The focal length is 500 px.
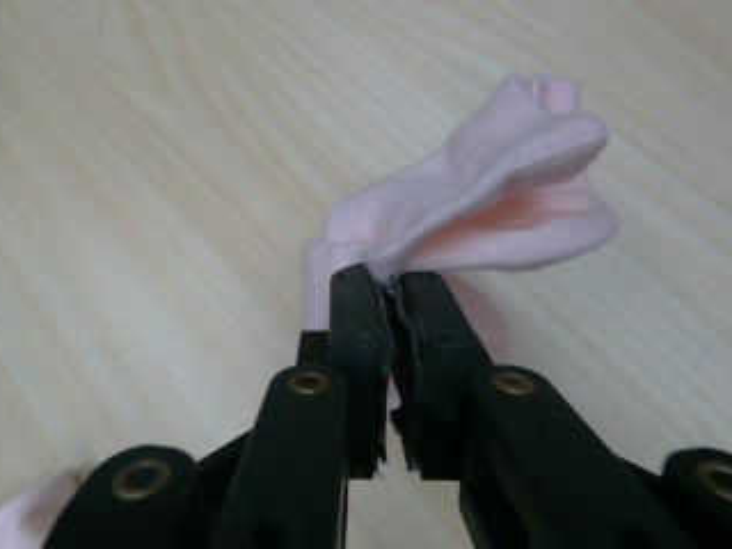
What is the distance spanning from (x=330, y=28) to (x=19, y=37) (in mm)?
165

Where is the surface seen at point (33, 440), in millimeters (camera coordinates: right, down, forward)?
(-138, 69, 198)

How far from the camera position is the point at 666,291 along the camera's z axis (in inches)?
7.41

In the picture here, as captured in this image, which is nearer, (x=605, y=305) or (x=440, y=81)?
(x=605, y=305)

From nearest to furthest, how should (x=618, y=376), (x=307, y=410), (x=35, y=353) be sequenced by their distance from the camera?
(x=307, y=410) → (x=618, y=376) → (x=35, y=353)

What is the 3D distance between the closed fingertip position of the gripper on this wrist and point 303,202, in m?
0.108

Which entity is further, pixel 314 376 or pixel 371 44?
pixel 371 44

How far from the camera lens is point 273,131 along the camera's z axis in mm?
218

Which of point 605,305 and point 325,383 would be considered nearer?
point 325,383

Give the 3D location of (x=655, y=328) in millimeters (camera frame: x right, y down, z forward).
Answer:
(105, 20, 186)

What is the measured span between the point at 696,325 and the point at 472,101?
0.121 metres

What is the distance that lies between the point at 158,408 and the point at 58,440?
0.045 m

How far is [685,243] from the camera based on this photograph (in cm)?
19.1

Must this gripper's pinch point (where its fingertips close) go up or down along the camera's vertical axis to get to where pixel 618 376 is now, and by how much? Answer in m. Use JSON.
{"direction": "down", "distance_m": 0.030}

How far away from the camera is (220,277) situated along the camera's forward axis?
206mm

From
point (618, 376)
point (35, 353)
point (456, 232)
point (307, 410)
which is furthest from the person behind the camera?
point (35, 353)

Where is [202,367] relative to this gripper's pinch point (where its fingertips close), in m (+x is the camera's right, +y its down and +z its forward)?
(-0.069, 0.031, 0.086)

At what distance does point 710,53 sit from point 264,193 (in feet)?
0.625

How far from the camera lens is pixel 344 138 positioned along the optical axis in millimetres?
214

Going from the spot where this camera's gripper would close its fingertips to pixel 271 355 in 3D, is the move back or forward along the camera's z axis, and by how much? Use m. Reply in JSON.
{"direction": "forward", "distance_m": 0.084}

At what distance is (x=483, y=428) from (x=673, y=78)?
0.203 m

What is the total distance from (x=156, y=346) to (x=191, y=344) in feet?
0.050

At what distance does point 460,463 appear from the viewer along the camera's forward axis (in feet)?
0.255

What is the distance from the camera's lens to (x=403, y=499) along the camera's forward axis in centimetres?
18.0

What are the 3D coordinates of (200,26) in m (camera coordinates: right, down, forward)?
(-0.080, -0.120, 0.235)

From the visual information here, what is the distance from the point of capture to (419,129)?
0.695 feet

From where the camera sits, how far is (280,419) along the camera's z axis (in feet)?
0.203
